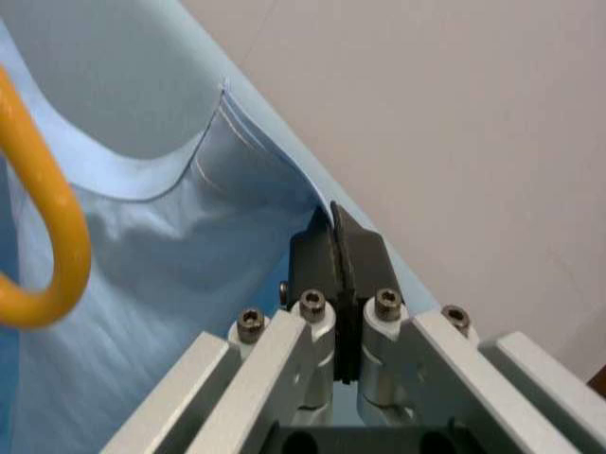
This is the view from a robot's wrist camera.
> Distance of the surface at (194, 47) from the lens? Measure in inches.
21.0 inches
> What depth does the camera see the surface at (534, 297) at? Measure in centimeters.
55.3 centimeters
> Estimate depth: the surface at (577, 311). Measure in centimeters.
54.1 centimeters
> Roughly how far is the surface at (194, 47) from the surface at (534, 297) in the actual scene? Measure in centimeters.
69.1 centimeters
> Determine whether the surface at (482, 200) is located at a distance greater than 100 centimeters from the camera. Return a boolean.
false
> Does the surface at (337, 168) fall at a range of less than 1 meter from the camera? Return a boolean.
true
